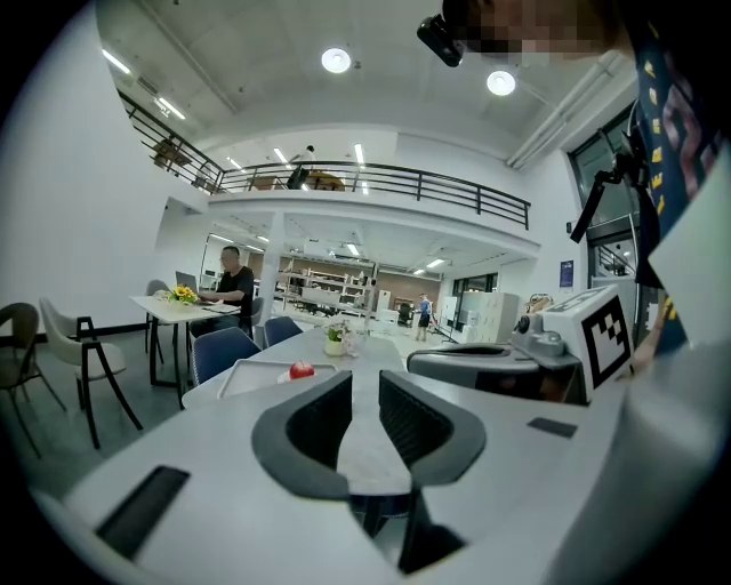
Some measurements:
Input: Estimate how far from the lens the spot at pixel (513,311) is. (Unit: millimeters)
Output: 3104
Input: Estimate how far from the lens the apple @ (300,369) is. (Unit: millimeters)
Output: 494
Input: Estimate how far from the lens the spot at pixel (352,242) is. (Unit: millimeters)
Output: 4785
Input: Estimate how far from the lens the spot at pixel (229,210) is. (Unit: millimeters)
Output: 3198
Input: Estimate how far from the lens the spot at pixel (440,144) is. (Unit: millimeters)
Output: 3089
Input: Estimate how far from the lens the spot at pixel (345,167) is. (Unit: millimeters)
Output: 3172
